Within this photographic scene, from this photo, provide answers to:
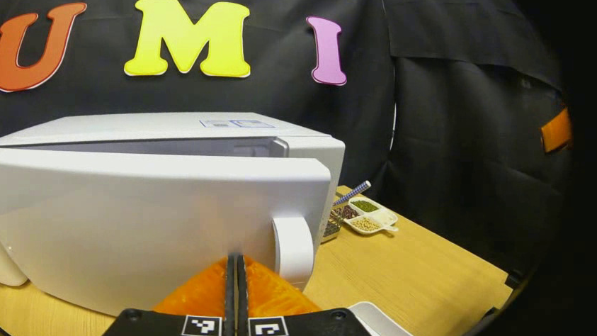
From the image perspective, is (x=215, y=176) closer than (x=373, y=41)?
Yes

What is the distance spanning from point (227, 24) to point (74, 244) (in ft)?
2.176

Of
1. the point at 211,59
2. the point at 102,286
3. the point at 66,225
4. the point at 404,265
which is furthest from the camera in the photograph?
the point at 211,59

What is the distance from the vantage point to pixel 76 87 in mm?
299

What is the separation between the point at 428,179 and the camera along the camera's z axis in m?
0.850

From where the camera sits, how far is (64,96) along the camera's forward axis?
282 mm

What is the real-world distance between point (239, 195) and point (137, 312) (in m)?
0.089

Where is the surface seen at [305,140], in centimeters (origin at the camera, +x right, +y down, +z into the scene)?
(0.7, -2.9, 21.3)

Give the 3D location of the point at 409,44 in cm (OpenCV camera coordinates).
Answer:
(53.1, -58.3, 76.8)

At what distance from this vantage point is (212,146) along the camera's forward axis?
18.3cm

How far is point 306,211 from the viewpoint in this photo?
145mm

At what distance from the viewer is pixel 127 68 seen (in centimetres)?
37.5

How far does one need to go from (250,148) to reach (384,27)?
104.2 cm

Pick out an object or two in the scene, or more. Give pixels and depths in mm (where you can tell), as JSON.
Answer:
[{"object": "white door handle", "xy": [293, 250], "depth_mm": 124}, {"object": "white tray", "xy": [390, 334]}, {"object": "microwave door", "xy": [146, 220], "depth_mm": 107}, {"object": "tabletop", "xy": [429, 276]}]

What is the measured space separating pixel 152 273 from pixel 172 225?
5.4cm

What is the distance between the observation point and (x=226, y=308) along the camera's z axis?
78 millimetres

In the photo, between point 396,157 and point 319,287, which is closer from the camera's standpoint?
point 319,287

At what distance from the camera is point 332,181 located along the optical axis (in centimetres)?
23.3
